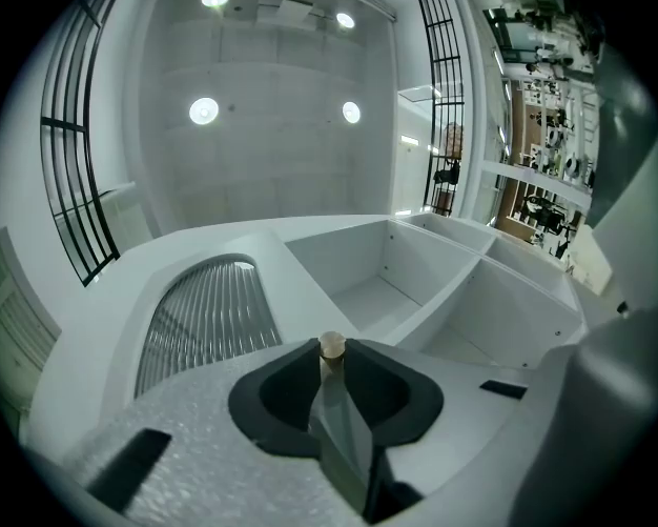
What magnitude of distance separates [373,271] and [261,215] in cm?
381.1

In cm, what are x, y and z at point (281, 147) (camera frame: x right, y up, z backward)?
(-109.1, 261.4, -304.9)

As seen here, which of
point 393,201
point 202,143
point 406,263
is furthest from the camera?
point 393,201

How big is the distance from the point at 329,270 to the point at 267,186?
12.181 feet

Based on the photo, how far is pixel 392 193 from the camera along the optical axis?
14.836 ft

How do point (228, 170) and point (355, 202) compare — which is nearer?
point (228, 170)

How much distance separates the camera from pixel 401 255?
52.1 cm

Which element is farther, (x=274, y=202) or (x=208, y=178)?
(x=274, y=202)

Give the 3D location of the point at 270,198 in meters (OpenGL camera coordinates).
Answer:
(-1.416, 1.578, -3.568)

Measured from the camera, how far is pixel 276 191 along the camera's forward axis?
354.4 cm

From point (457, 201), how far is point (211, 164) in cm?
555.3

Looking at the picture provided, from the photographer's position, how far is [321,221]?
138.6cm

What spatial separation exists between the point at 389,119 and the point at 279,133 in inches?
121.48

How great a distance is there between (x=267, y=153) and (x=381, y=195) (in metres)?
3.397

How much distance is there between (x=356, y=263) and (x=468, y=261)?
0.336 metres

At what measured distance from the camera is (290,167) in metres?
3.370

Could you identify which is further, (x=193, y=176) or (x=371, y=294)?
(x=193, y=176)

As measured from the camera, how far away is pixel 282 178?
11.224ft

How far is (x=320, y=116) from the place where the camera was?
294.1 cm

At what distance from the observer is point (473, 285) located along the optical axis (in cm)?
32.2

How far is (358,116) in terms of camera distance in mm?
3172

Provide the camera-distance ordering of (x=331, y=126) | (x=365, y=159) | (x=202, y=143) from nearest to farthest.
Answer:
(x=202, y=143) → (x=331, y=126) → (x=365, y=159)

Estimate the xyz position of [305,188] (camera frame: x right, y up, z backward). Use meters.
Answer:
(-0.605, 1.896, -3.789)
